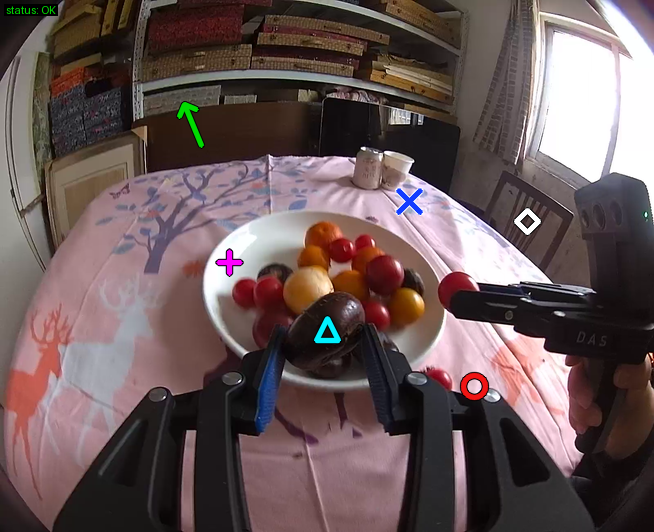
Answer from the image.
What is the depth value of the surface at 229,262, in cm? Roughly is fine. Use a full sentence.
The camera's distance to the surface at 229,262 comes out to 27 centimeters.
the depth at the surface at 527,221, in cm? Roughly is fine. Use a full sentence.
The distance from the camera to the surface at 527,221 is 73 centimeters.
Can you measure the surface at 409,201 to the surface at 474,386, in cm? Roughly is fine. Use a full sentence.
A string stretched from the surface at 409,201 to the surface at 474,386 would measure 42 centimeters.
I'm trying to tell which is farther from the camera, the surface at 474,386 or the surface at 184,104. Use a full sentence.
Between the surface at 474,386 and the surface at 184,104, the more distant from the lens is the surface at 184,104.
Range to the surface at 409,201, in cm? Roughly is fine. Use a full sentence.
The surface at 409,201 sits 52 centimeters from the camera.
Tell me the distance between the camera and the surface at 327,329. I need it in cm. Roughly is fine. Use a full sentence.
The distance between the lens and the surface at 327,329 is 10 centimeters.
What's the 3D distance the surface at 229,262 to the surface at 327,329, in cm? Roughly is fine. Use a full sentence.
The surface at 327,329 lies at a distance from the surface at 229,262 of about 20 centimeters.
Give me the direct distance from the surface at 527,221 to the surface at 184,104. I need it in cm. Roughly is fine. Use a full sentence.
Measured point to point, the surface at 527,221 and the surface at 184,104 are 158 centimeters apart.
